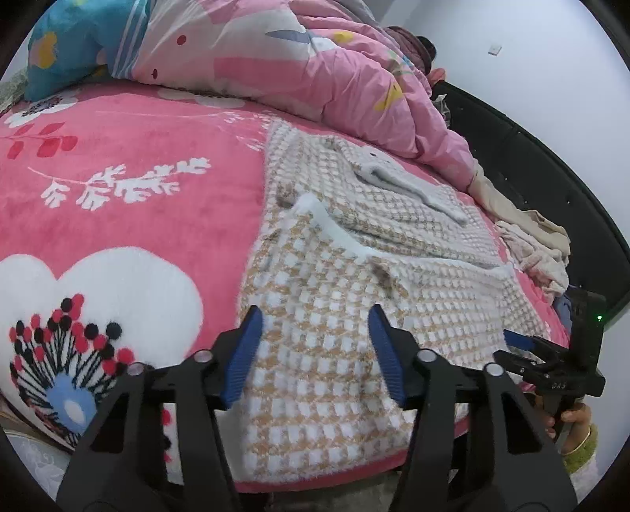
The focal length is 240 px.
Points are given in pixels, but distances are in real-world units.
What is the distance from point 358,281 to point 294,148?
15.5 centimetres

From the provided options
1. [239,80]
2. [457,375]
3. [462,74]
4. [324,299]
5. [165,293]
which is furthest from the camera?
[462,74]

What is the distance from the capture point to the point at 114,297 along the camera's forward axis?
0.354 feet

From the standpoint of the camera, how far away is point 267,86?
388mm

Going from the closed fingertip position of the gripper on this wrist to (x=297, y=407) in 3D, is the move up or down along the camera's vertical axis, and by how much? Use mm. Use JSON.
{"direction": "down", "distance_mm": 44}

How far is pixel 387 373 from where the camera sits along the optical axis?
0.267ft

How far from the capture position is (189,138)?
9.66 inches

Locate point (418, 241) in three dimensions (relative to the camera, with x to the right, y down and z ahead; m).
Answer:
(0.104, -0.010, 0.231)

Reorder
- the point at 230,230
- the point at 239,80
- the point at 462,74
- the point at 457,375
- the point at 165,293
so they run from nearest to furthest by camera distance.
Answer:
the point at 457,375 → the point at 165,293 → the point at 230,230 → the point at 239,80 → the point at 462,74

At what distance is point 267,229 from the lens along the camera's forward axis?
182 millimetres

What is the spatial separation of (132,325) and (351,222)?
185 millimetres

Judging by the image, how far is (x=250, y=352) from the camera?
93 millimetres

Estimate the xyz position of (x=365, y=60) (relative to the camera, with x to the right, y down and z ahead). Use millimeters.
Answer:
(113, -440, 424)

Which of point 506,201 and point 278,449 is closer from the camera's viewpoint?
point 278,449

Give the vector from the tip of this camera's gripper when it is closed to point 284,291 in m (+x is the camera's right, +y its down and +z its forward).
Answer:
(-0.019, -0.011, 0.012)

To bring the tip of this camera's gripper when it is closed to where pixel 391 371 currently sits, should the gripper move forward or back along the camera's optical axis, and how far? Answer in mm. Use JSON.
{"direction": "back", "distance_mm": 52}

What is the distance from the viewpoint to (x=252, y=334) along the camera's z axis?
0.099 metres

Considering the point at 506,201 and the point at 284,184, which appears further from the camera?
the point at 506,201

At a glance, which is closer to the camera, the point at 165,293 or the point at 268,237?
the point at 165,293

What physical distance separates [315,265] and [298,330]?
50mm

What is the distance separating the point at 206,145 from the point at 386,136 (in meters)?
0.430

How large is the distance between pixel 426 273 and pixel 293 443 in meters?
0.182

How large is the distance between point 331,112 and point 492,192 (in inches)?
23.28

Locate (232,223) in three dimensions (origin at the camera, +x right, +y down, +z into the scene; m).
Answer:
(-0.069, -0.022, 0.190)

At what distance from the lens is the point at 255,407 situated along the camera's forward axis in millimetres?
93

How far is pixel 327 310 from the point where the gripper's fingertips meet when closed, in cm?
2.5

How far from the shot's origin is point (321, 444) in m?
0.092
